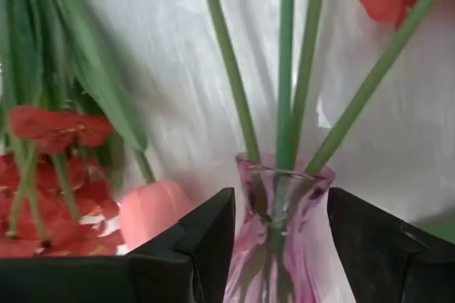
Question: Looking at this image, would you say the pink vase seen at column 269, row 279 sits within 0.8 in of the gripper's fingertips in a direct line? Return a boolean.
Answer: false

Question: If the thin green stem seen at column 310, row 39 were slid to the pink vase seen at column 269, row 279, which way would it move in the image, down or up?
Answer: down

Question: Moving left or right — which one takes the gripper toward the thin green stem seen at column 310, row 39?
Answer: right

